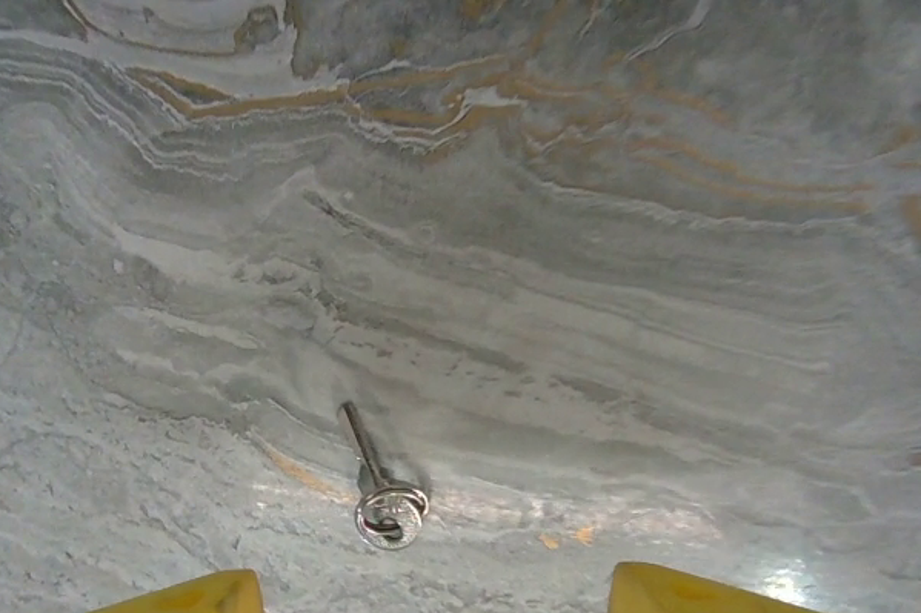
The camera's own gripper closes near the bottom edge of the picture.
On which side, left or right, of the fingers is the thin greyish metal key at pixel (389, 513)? Left
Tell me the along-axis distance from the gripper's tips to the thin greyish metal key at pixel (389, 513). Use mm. 37 millimetres
